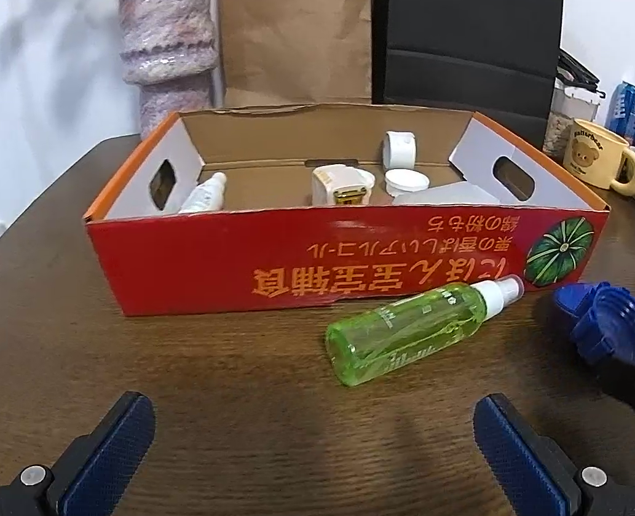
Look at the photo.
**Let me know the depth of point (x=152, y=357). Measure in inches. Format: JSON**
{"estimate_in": 7.4}

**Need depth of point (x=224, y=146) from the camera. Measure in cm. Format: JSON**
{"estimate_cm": 37.7}

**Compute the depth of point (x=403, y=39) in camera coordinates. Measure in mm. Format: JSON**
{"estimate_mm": 404}

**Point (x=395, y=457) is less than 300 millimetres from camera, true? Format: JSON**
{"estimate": true}

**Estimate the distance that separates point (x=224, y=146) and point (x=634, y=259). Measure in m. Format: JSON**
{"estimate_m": 0.441}

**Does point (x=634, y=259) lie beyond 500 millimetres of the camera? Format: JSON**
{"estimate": false}

